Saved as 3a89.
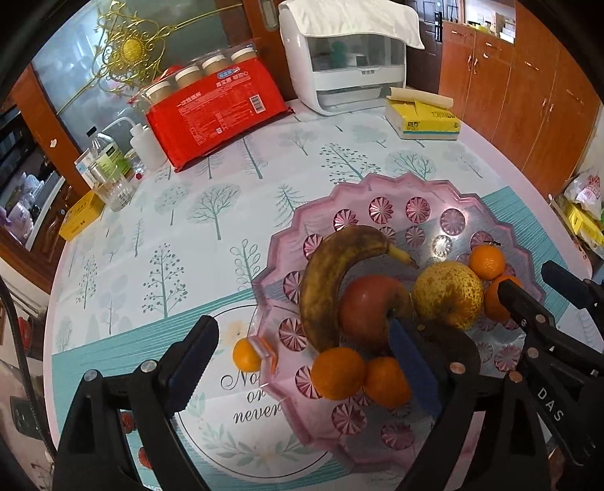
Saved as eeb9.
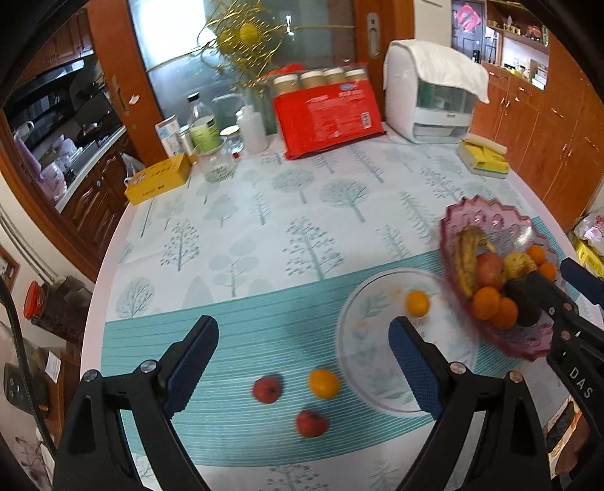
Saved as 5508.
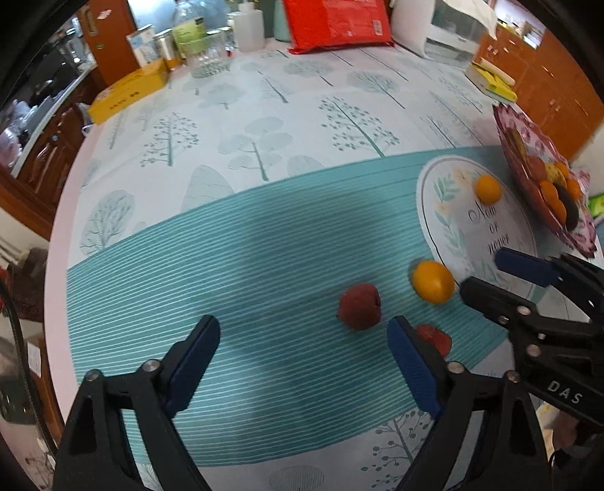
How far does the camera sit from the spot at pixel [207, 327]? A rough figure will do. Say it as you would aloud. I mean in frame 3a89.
ten centimetres
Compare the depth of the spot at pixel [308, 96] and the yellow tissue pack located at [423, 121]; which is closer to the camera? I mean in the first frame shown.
the yellow tissue pack located at [423, 121]
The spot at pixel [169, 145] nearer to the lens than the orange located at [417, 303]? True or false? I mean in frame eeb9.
false
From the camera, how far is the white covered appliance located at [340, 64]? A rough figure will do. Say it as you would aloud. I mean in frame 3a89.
thirty-four centimetres
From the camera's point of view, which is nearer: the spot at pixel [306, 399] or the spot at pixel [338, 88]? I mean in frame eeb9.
the spot at pixel [306, 399]
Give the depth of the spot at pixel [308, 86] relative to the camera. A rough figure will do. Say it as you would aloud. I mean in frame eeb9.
forty-two centimetres
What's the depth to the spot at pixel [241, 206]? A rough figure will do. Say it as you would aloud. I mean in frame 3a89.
thirty-three centimetres
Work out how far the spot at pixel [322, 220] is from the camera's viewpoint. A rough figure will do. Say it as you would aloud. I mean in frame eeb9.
thirty-nine centimetres
